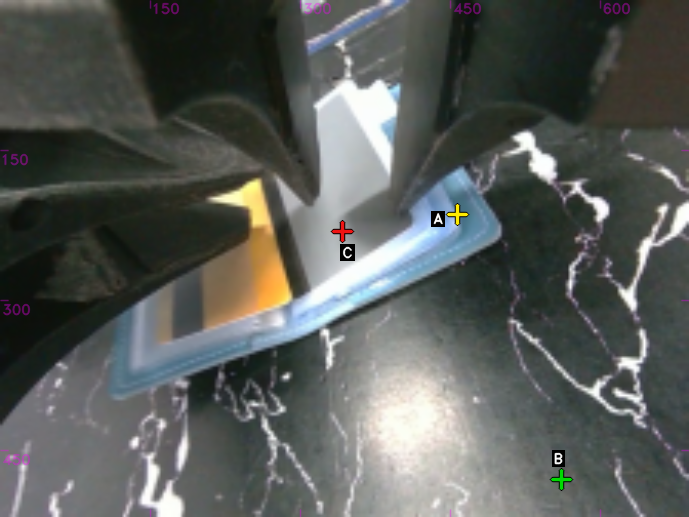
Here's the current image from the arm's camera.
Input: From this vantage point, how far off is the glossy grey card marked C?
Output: around 6.4 inches
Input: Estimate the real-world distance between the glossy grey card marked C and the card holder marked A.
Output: around 1.7 inches
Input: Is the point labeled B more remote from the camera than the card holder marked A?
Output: no
